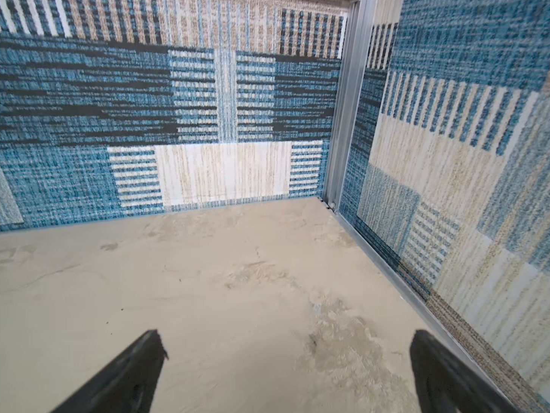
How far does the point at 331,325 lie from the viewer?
11.60 inches

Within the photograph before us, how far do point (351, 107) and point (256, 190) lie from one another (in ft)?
0.810

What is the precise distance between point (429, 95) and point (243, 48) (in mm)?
295

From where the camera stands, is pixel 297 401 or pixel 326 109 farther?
pixel 326 109

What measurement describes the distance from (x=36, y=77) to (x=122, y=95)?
0.337 ft

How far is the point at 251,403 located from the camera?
0.227 metres

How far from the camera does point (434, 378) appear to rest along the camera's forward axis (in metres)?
0.078

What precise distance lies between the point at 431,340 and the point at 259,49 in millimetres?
458

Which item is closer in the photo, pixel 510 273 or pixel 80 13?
pixel 510 273

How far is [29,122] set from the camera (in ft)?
1.269

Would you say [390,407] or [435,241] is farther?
[435,241]

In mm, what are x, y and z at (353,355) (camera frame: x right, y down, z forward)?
(83, 146, 266)

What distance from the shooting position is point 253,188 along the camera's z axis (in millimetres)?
540

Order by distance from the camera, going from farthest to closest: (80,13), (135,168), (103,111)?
(135,168)
(103,111)
(80,13)

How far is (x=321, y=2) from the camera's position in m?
0.419

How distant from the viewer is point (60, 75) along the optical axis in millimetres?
373

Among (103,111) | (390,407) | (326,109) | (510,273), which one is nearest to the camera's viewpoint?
(390,407)

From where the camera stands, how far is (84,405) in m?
0.065

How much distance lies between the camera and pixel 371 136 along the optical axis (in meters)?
0.458

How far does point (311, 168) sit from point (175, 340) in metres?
0.403

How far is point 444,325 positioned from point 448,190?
18.2cm

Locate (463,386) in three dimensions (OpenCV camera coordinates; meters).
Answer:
(0.051, 0.045, 0.066)

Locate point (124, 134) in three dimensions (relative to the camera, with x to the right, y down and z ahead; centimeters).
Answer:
(-24.5, -11.1, 42.9)
